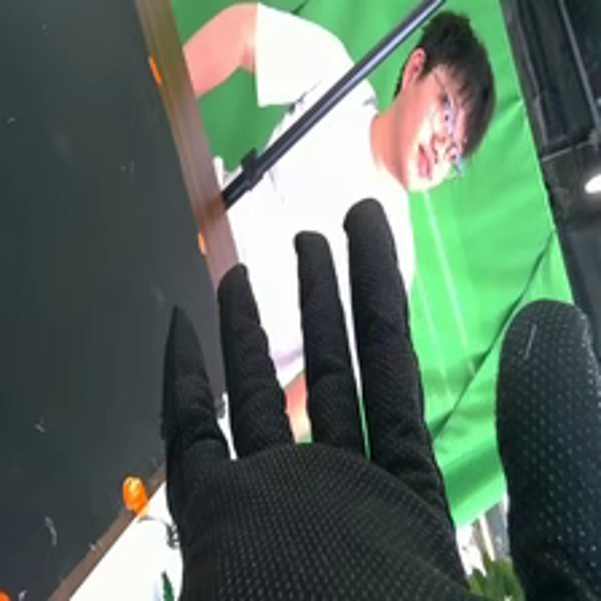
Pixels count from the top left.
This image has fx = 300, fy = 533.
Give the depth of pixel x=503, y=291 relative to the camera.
It's 138.8 centimeters away.

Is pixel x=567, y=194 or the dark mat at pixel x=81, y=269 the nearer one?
The dark mat at pixel x=81, y=269, by the look of it.

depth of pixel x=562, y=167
231.1 centimeters, roughly.

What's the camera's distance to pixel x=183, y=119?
About 47.1 centimeters from the camera.

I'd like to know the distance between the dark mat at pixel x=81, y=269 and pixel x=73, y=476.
The distance is about 8.8 centimeters.

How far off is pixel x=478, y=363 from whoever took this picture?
It's roughly 143.2 centimeters from the lens.

